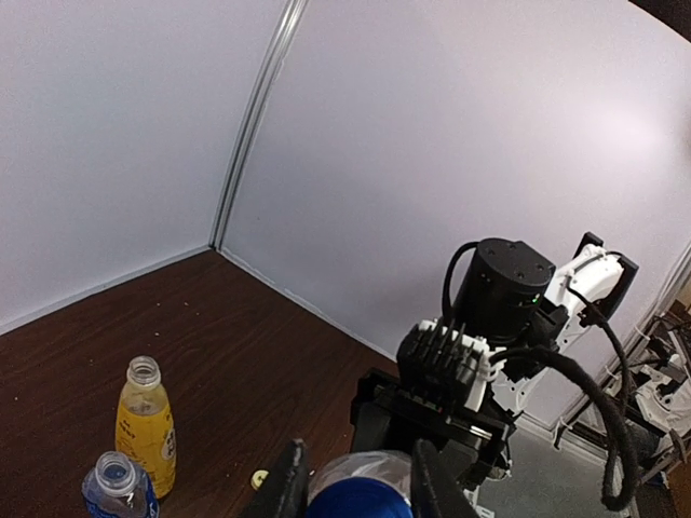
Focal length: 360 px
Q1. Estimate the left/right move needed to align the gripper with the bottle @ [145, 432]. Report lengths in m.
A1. 0.200 m left, approximately.

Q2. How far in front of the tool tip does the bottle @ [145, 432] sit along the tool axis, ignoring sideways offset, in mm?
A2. It's 127 mm.

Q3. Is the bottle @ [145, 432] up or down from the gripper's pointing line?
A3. Move the gripper down.

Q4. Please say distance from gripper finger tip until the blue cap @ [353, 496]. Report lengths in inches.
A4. About 0.5 in straight-line.

